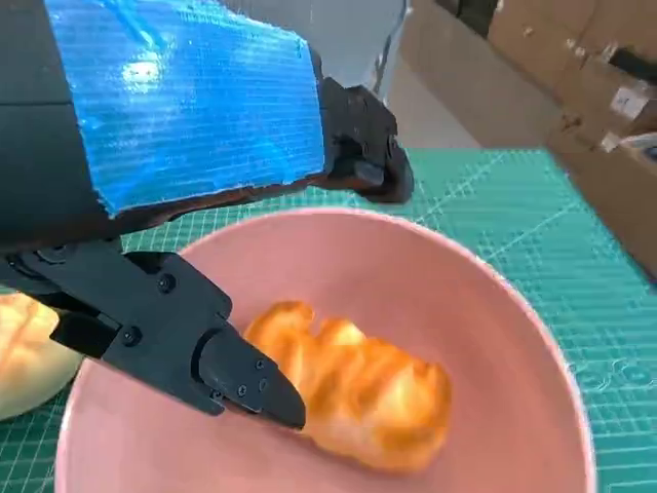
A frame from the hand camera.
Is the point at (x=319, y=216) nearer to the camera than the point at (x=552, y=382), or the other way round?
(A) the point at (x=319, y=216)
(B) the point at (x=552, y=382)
B
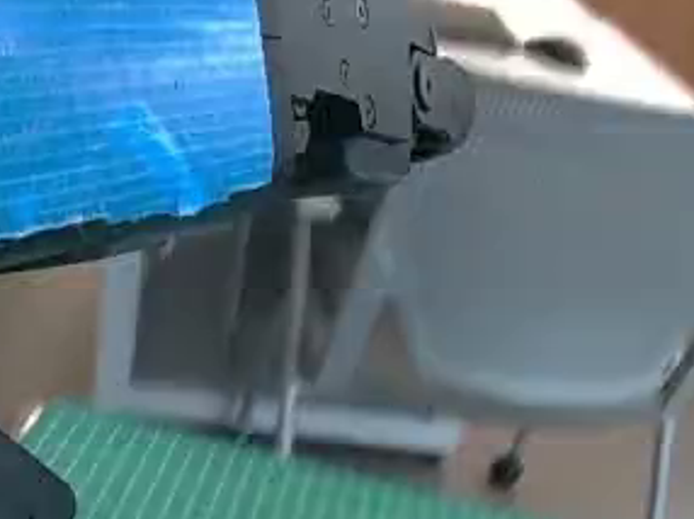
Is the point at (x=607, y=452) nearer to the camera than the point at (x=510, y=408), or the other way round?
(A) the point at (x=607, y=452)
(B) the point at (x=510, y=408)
B
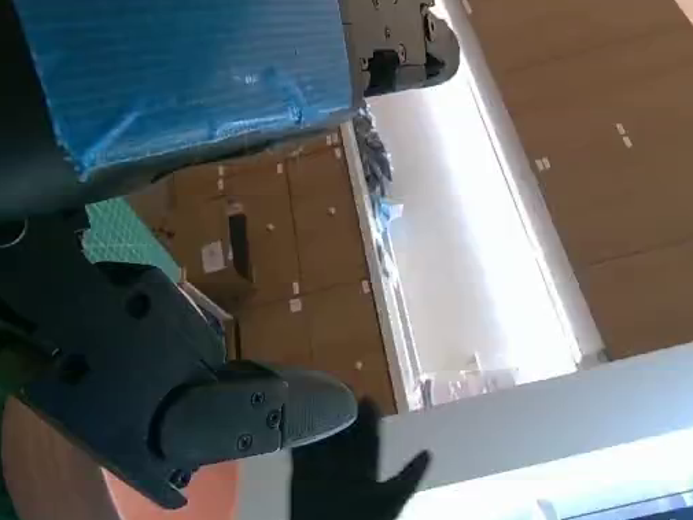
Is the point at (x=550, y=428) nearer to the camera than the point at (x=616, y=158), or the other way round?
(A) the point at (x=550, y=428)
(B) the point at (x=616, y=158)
A
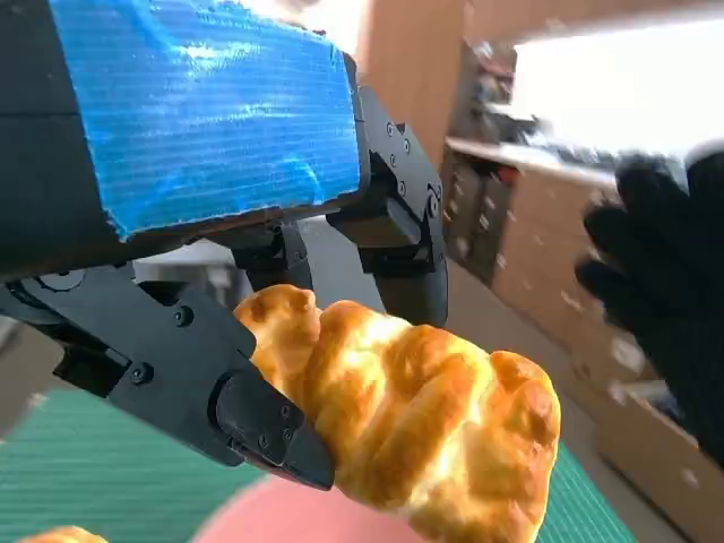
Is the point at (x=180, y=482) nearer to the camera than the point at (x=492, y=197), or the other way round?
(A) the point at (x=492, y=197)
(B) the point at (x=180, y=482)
B
